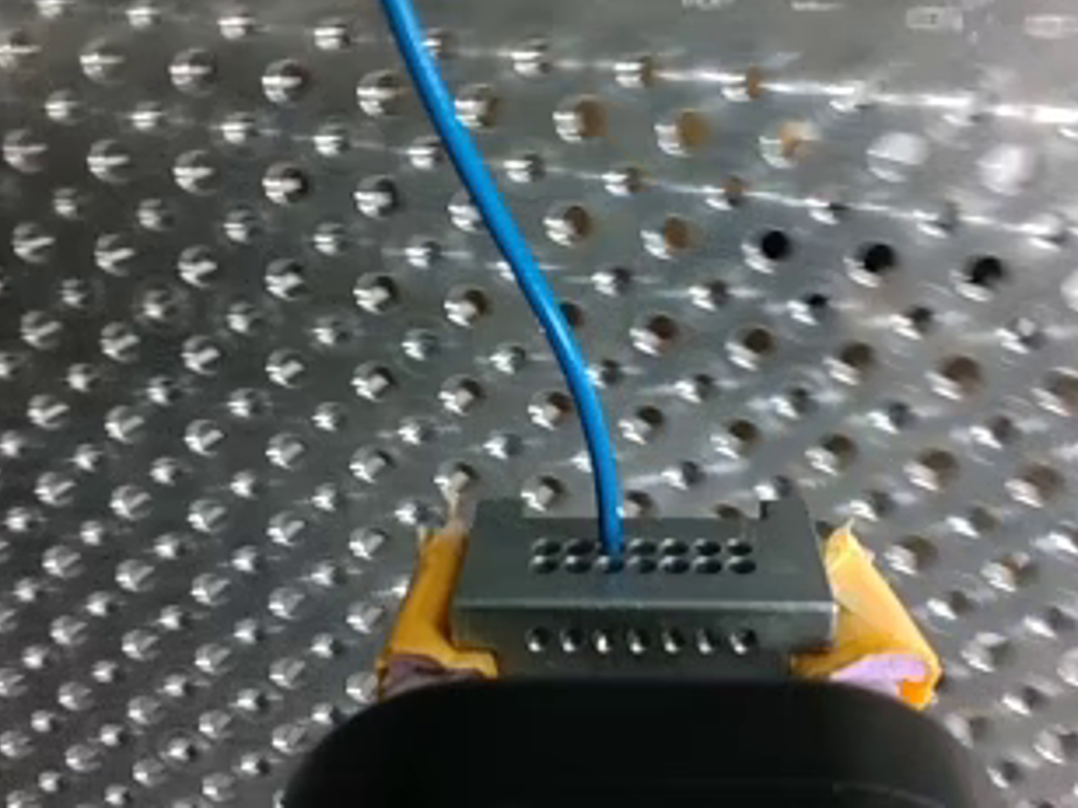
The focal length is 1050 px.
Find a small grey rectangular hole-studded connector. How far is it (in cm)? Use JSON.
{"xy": [708, 603], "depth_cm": 11.3}
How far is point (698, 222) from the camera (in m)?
0.206
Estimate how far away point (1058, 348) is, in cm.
20.2
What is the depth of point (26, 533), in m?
0.261
